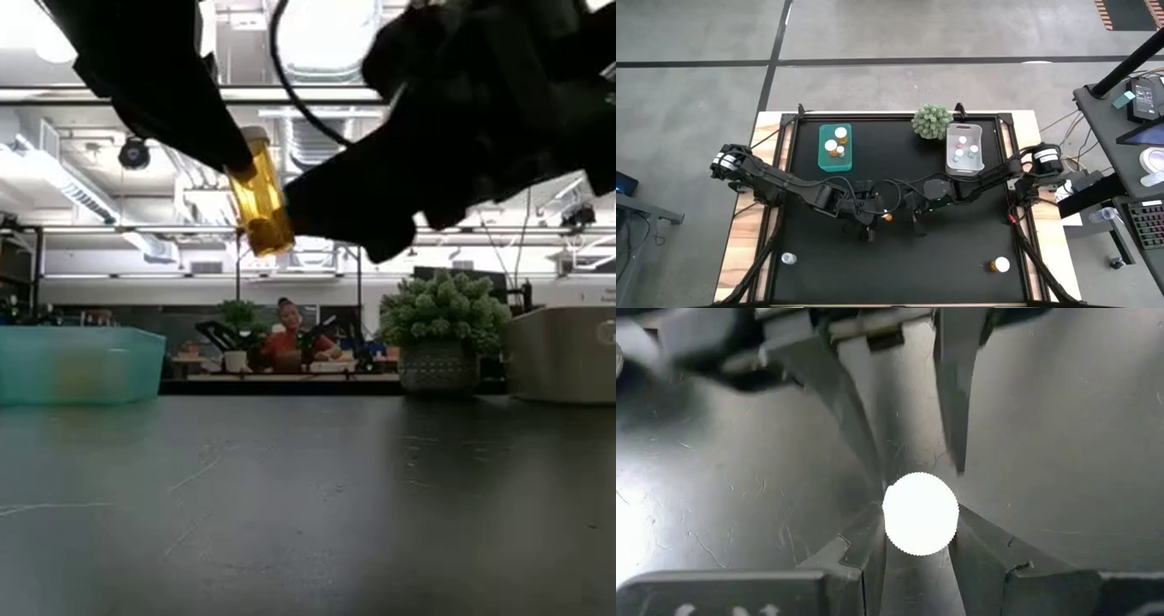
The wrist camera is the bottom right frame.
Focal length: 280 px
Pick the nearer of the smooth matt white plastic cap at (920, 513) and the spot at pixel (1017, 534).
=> The smooth matt white plastic cap at (920, 513).
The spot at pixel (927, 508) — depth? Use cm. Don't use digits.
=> Nine centimetres.
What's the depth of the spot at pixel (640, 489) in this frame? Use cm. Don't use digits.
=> Twenty-seven centimetres.
